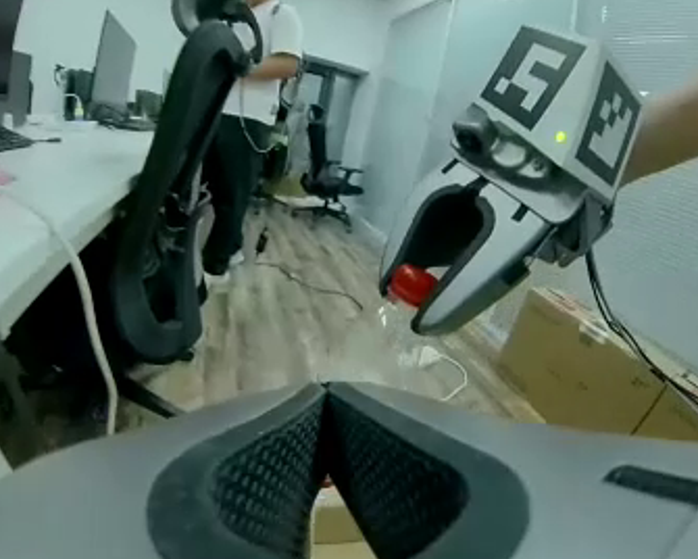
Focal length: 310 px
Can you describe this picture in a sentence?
In an office with desks and chairs, a gripper with black-and-white square markers pinches the red top of a clear object, while another gripper's closed jaws fill the bottom of the view.
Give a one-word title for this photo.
Gripping
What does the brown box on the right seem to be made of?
It seems to be made of cardboard.
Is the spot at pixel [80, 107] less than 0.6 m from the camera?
No
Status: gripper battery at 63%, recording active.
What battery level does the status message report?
63%
